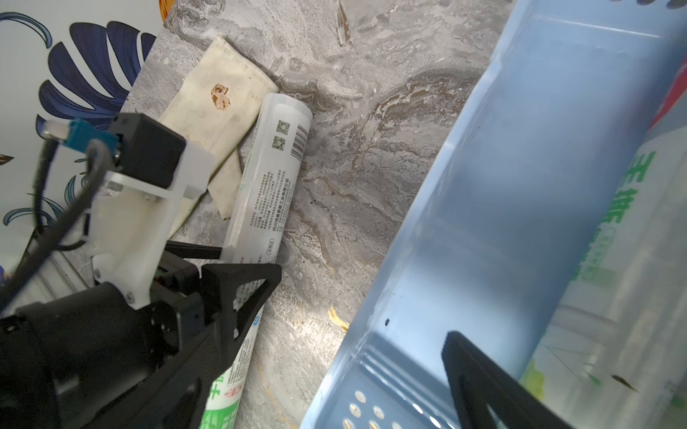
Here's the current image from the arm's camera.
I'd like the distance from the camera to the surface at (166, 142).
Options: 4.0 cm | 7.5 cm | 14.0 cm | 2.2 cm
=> 14.0 cm
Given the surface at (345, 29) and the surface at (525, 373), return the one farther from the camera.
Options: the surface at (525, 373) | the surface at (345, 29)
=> the surface at (345, 29)
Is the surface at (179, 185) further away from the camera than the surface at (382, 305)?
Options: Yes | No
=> No
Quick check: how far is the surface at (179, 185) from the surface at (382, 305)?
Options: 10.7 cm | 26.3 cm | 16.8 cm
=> 16.8 cm
